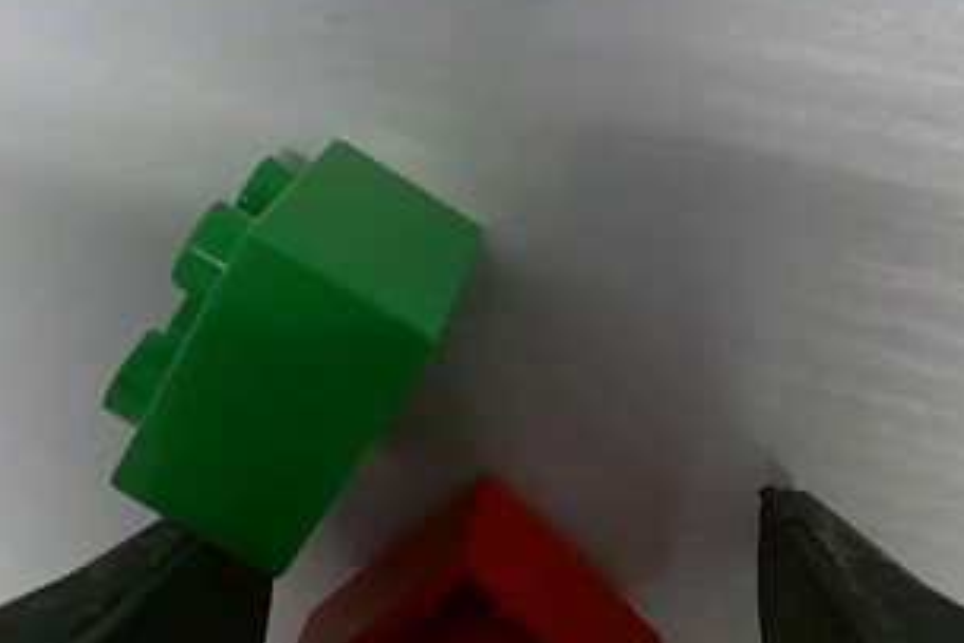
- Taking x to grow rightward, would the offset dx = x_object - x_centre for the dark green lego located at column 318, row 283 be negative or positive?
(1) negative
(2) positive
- (1)
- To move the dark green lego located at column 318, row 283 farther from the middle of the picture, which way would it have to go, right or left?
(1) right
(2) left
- (2)
